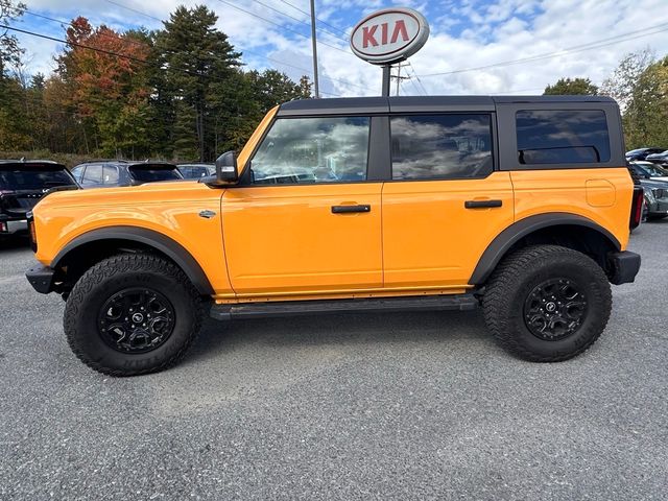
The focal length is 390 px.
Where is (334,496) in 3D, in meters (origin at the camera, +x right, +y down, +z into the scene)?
(0.00, 1.14, 1.81)

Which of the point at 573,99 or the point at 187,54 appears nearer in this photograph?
the point at 573,99

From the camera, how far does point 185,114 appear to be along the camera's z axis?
126ft

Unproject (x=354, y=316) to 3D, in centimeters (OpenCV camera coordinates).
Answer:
(21, 68, 397)

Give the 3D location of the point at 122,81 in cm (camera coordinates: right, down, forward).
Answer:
(-1895, -1512, 3494)

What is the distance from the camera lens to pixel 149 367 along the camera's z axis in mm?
2889

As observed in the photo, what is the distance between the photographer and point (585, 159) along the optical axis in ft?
9.77

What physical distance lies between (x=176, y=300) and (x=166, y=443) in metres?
1.01

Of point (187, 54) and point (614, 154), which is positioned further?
point (187, 54)

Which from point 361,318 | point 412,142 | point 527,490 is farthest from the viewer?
point 361,318

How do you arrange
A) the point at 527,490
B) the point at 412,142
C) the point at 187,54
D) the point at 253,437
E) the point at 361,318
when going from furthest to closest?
the point at 187,54, the point at 361,318, the point at 412,142, the point at 253,437, the point at 527,490

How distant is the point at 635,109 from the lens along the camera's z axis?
28.0 metres

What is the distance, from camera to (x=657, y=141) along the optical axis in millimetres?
27250

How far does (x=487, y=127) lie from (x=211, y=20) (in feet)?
144

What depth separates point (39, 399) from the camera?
261 cm

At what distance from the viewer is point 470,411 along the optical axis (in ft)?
7.93

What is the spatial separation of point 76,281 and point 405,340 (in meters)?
2.72

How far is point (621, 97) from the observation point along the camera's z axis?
29.0 meters

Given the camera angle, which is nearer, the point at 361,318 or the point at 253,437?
the point at 253,437

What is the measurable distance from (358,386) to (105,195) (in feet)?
7.46

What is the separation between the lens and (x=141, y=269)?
109 inches

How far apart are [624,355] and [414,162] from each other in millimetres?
2256

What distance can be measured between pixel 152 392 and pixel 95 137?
4468 centimetres
